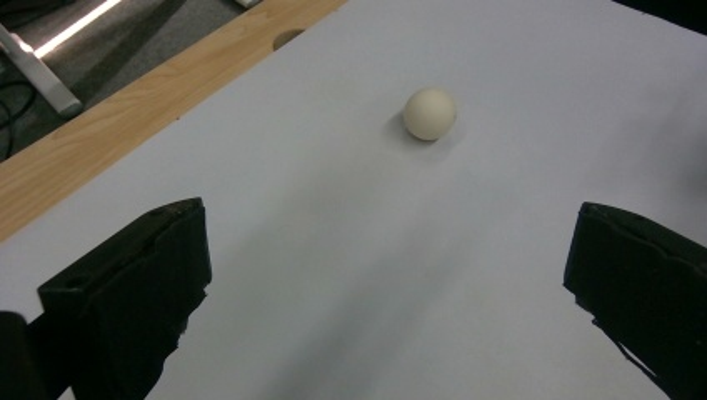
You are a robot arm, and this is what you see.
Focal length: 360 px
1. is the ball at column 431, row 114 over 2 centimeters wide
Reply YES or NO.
YES
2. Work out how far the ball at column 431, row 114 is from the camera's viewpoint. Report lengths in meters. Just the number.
0.268
